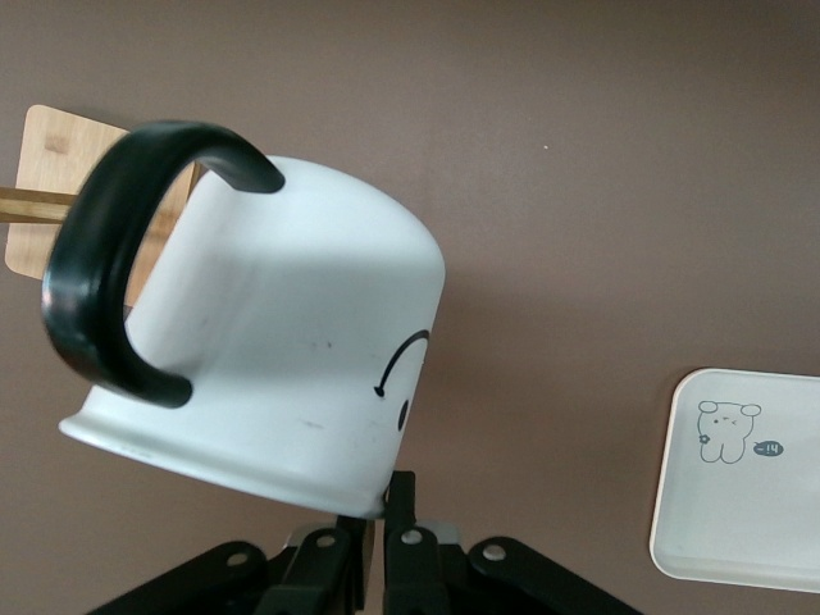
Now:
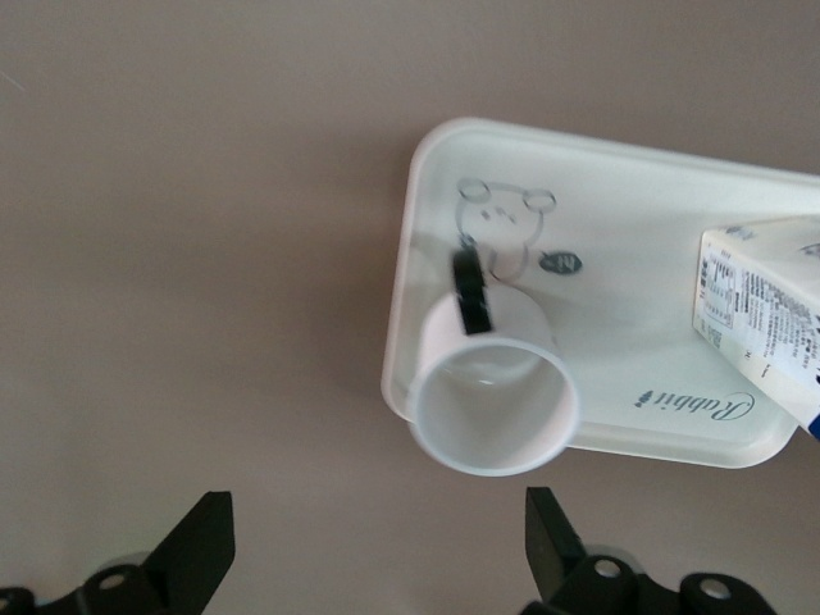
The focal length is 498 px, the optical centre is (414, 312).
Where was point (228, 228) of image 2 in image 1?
[542, 438]
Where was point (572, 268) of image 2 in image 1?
[776, 452]
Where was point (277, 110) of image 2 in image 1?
[584, 365]
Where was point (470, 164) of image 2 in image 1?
[706, 391]
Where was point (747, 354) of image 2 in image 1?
out of view
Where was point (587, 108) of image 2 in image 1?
[776, 355]
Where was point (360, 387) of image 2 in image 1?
[623, 547]
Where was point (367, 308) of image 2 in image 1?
[632, 487]
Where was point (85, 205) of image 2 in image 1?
[447, 427]
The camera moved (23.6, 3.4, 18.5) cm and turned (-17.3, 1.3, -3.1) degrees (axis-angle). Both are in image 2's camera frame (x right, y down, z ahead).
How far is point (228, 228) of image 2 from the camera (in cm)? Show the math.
Same point in image 1: (542, 438)
Lens distortion: small
With the camera's turn undone = (542, 438) rotated by (17.3, -1.3, 3.1) degrees = (523, 291)
Parallax in x = 523 - 228 = 295 px
Pixels from centre = 523 - 414 = 109 px
Depth = (focal length * move right - pixels from centre * move ahead) / parallax = (498 * 23.6 - 109 * 18.5) / 295 = (11752.8 - 2016.5) / 295 = 9736.3 / 295 = 33.0 cm
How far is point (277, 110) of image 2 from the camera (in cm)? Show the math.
Same point in image 1: (584, 365)
Lens distortion: small
With the camera's turn undone = (584, 365) rotated by (17.3, -1.3, 3.1) degrees = (574, 222)
Parallax in x = 574 - 277 = 297 px
Pixels from centre = 574 - 414 = 160 px
Depth = (focal length * move right - pixels from centre * move ahead) / parallax = (498 * 23.6 - 160 * 18.5) / 297 = (11752.8 - 2960) / 297 = 8792.8 / 297 = 29.6 cm
